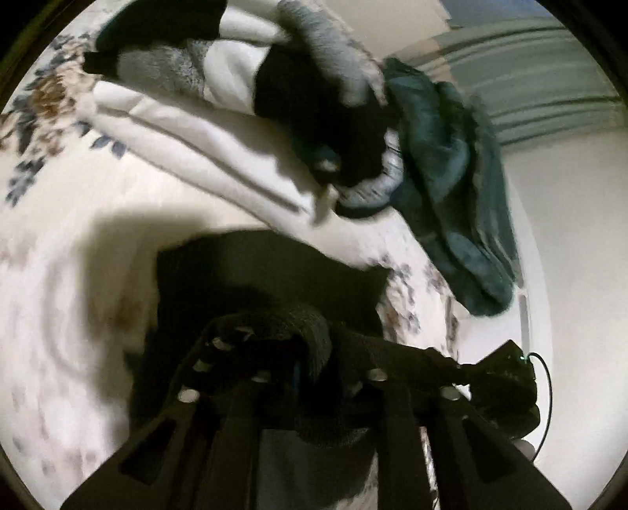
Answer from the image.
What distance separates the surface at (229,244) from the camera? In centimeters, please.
Roughly 18.9 centimeters
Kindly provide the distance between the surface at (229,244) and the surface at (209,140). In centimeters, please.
Roughly 8.8 centimeters
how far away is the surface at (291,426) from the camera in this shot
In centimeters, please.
Roughly 6.0 centimeters
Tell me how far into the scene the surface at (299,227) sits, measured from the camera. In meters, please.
Roughly 0.230 meters
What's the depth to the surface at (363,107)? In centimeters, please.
Roughly 10.2 centimeters
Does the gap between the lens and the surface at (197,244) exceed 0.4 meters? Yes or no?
No
